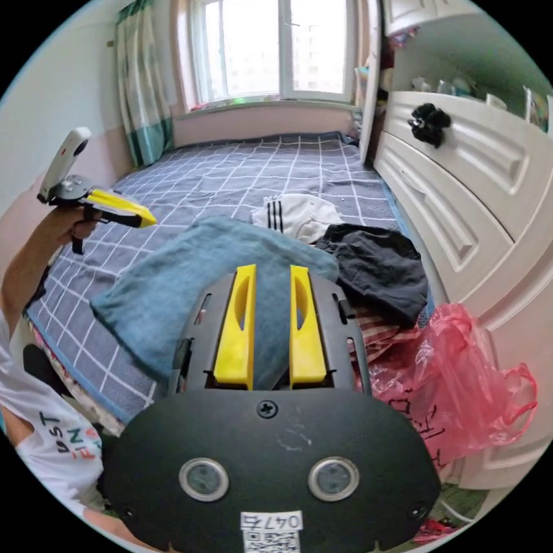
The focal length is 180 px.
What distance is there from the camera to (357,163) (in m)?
0.949

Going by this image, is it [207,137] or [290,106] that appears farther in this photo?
[207,137]

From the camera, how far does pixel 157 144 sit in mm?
1243

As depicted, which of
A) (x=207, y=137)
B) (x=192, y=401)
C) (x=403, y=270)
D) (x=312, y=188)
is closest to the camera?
(x=192, y=401)

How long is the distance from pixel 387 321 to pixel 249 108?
5.601ft

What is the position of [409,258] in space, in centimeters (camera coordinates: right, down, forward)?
(29.9, -3.7, 34.4)

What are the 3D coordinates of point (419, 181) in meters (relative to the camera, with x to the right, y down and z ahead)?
(0.487, -0.319, 0.451)

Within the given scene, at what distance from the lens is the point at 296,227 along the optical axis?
0.487 meters

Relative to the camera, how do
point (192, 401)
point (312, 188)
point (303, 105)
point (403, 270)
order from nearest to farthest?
point (192, 401)
point (403, 270)
point (312, 188)
point (303, 105)

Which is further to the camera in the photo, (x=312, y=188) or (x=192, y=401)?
(x=312, y=188)

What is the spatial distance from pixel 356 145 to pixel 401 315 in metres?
1.428

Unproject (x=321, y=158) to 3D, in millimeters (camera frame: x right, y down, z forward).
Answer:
(306, -811, 1071)

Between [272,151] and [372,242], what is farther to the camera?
[272,151]

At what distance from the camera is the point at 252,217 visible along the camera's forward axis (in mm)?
652

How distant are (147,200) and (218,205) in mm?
509

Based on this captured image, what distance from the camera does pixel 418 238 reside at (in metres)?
0.504

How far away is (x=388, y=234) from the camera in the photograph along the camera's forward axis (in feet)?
1.191

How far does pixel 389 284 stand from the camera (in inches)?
12.28

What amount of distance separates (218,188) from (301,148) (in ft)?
2.624

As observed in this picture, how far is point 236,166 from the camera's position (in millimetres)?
1030

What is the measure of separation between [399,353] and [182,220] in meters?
0.885

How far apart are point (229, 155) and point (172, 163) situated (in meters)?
0.528

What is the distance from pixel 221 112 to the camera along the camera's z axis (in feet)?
3.687
